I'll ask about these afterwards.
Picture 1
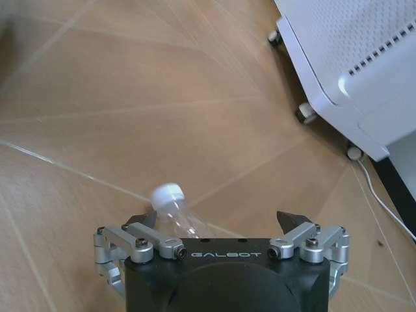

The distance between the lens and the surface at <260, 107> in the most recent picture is 59 centimetres.
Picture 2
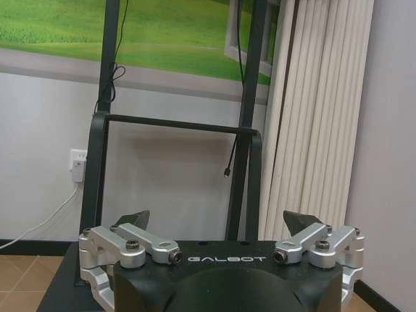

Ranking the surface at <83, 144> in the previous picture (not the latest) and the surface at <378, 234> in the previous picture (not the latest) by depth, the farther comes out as the surface at <378, 234> in the previous picture (not the latest).
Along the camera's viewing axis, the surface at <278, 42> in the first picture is 99 centimetres out.
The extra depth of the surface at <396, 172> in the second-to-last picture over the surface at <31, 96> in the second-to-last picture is 65 centimetres.
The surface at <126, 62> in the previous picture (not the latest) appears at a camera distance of 37 centimetres.
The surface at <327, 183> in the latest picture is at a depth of 114 centimetres.
